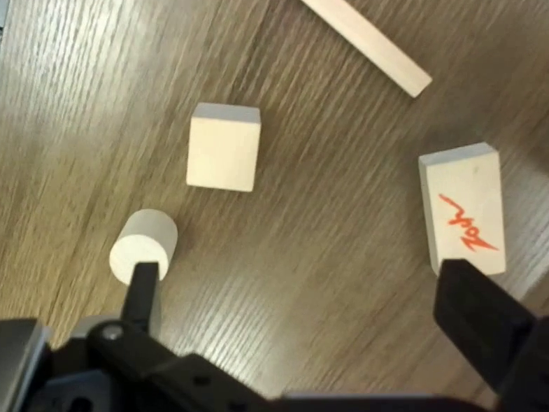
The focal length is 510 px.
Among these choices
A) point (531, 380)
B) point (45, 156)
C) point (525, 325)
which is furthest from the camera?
point (45, 156)

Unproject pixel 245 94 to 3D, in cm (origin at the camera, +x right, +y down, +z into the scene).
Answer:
(-1.4, -5.1, 23.6)

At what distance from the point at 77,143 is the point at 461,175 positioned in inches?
7.02

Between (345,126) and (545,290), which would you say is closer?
(345,126)

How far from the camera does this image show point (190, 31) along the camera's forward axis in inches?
8.86

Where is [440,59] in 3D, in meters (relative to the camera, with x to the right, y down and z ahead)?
(0.069, -0.062, 0.230)

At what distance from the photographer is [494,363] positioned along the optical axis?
137 millimetres

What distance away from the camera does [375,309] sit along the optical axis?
280mm

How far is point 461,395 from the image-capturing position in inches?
11.90

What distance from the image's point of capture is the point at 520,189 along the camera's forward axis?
252 millimetres

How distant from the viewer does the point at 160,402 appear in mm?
86

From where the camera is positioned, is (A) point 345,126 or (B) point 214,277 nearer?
(A) point 345,126

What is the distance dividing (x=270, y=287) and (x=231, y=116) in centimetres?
10.1

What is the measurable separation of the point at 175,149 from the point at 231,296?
0.286ft

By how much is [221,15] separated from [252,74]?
29 millimetres

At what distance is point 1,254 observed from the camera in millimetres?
271

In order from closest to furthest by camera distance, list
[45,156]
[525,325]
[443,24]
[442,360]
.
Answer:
[525,325], [443,24], [45,156], [442,360]

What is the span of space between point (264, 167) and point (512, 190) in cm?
11.5

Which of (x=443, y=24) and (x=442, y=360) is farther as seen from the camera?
(x=442, y=360)

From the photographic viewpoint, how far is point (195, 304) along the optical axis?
0.282 meters

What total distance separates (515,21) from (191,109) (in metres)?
0.140

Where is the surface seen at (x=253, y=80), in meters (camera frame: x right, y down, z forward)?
(-0.010, -0.057, 0.234)

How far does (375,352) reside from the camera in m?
0.292
